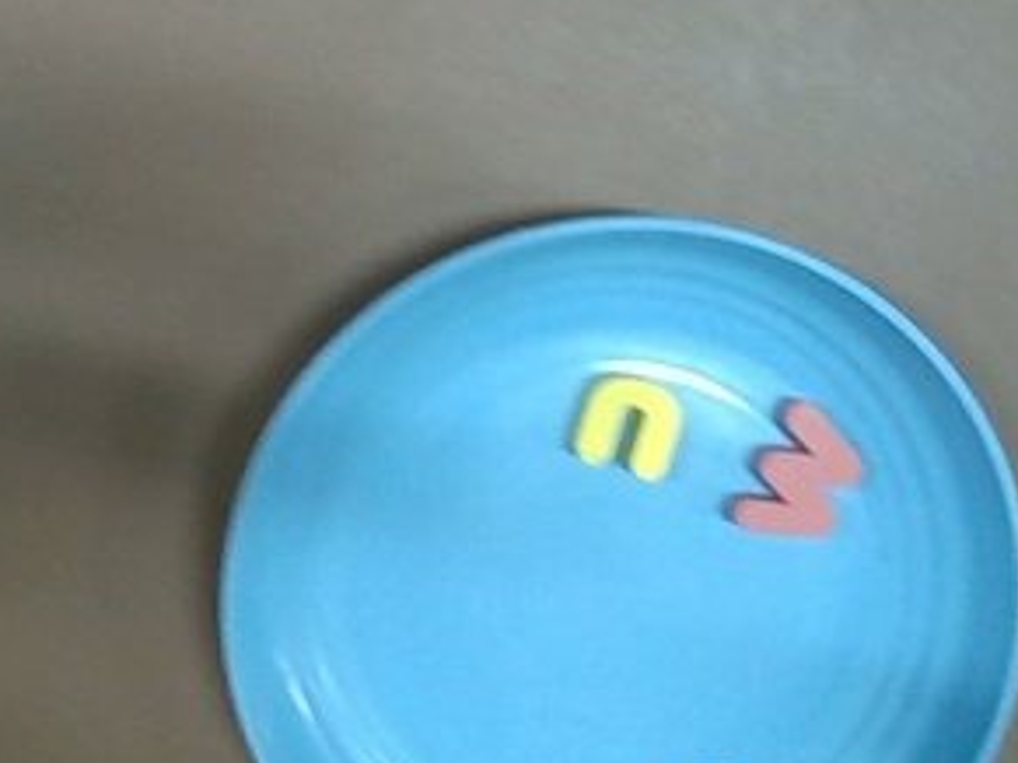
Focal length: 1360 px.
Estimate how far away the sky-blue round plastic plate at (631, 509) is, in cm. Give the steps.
True span: about 19.5 cm
Edge pixels: (239, 716), (1009, 470)
Apparent span = sqrt((1009 - 239)^2 + (716 - 470)^2) = 808 px
Distance = focal length * true span / apparent span = 1360 * 19.5 / 808 = 32.8 cm
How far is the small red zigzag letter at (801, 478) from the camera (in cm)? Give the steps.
True span: about 3.1 cm
Edge pixels: (771, 532), (834, 423)
Apparent span = sqrt((834 - 771)^2 + (532 - 423)^2) = 126 px
Distance = focal length * true span / apparent span = 1360 * 3.1 / 126 = 33.5 cm
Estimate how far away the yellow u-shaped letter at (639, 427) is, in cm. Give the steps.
True span: about 2.5 cm
Edge pixels: (581, 410), (678, 440)
Apparent span = sqrt((678 - 581)^2 + (440 - 410)^2) = 102 px
Distance = focal length * true span / apparent span = 1360 * 2.5 / 102 = 33.3 cm
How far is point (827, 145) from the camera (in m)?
0.336
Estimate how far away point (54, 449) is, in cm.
35.3
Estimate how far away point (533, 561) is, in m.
0.350
